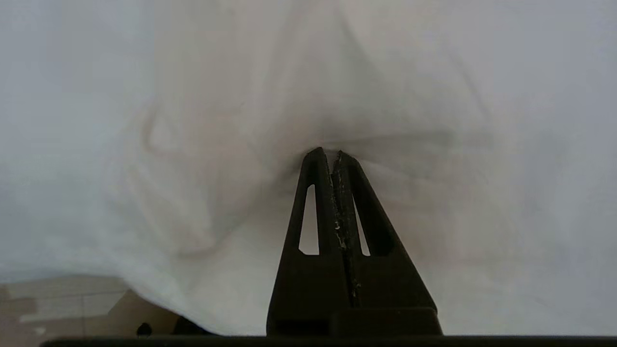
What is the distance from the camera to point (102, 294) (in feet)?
2.301

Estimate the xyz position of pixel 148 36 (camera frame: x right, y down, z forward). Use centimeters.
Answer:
(-6.5, -5.5, 12.4)

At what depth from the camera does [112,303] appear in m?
0.718

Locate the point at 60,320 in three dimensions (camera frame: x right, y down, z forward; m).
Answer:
(-0.580, 0.341, 0.720)

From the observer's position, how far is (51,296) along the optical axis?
702 mm

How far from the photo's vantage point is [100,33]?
0.411 feet

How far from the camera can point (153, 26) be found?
12.5 centimetres

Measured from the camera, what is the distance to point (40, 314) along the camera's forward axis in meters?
0.714

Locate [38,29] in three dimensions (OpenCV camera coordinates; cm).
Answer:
(-10.9, -5.8, 12.5)

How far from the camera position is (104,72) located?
12.6 centimetres

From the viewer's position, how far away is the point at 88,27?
125mm

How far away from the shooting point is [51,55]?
0.412 ft
